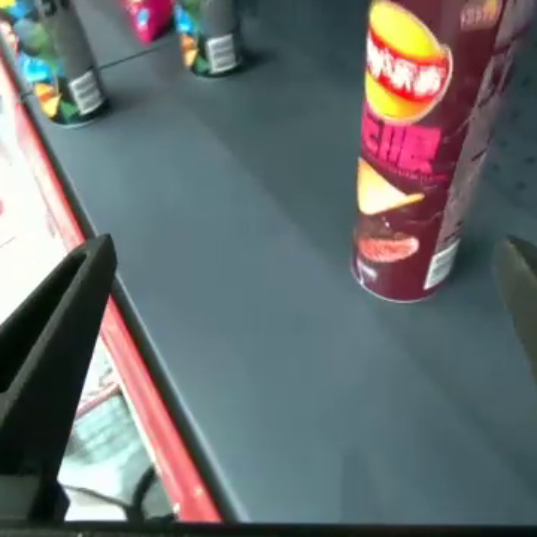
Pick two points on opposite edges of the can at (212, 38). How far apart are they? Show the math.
Physical size ≈ 5.7 cm
Edges: (181, 38), (239, 38)
Apparent size = 239 - 181 = 58 px
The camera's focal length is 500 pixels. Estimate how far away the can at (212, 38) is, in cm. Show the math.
Depth = focal length × physical size / apparent size = 500 × 5.7 / 58 = 49.1 cm
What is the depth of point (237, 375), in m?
0.298
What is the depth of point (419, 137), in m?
0.226
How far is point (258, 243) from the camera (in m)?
0.363
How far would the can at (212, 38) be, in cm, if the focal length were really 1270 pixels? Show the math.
Depth = focal length × physical size / apparent size = 1270 × 5.7 / 58 = 124.8 cm
